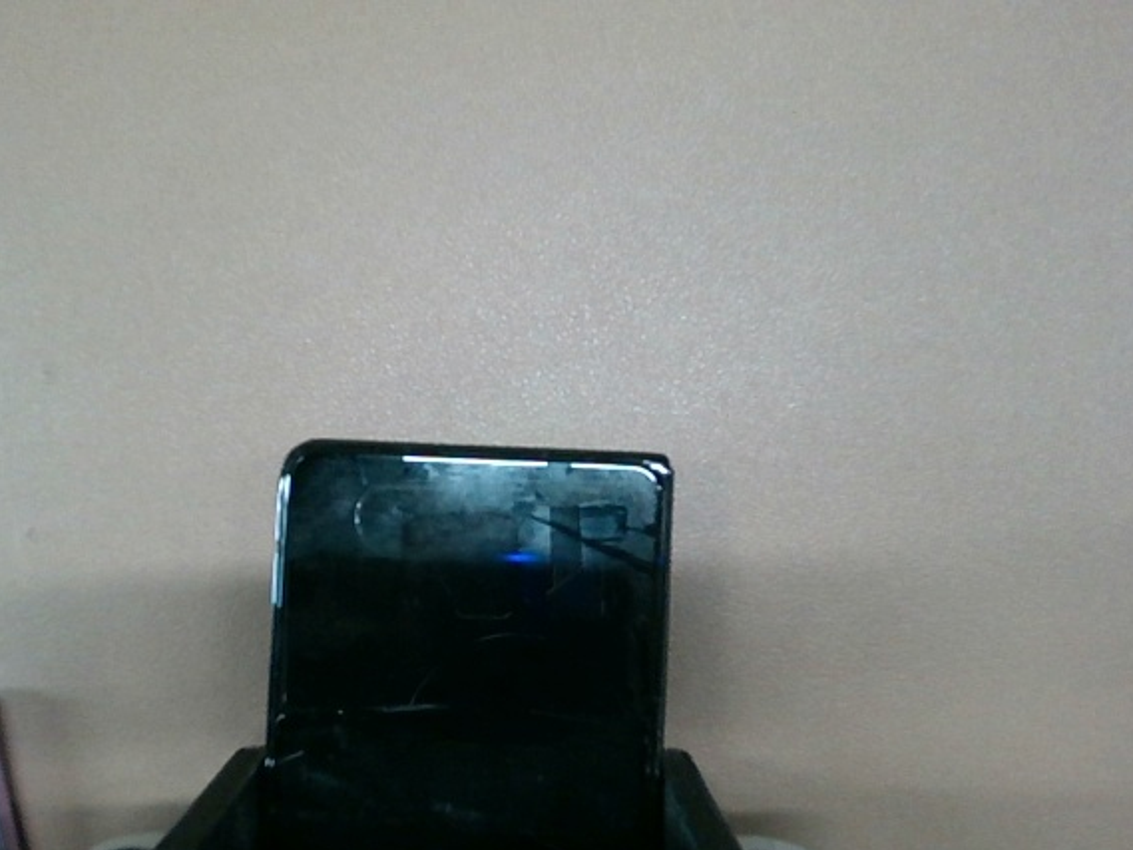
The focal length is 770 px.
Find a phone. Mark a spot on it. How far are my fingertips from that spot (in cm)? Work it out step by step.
Where the fingertips would meet: pixel (463, 778), depth ≈ 16.4 cm
Phone: pixel (468, 705), depth ≈ 13.4 cm
Ahead = object depth − fingertip depth = 13.4 − 16.4 = -3.0 cm
Right of the fingertips ≈ 0.3 cm
Down from the fingertips ≈ -2.4 cm
Distance = √(ahead² + right² + down²) = √((-3.0)² + 0.3² + (-2.4)²) = 3.9 cm
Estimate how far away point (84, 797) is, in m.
0.148
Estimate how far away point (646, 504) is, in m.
0.133
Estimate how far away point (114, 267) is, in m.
0.149
